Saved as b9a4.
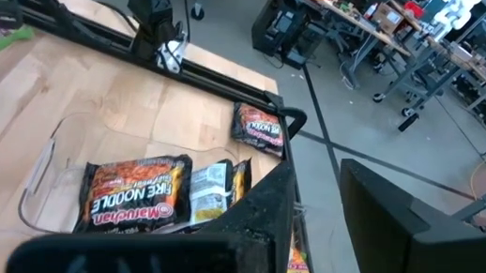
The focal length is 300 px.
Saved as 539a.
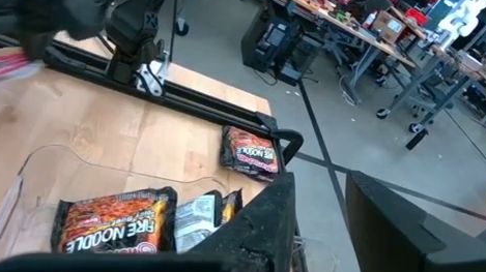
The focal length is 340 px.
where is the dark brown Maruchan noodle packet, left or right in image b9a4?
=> Left.
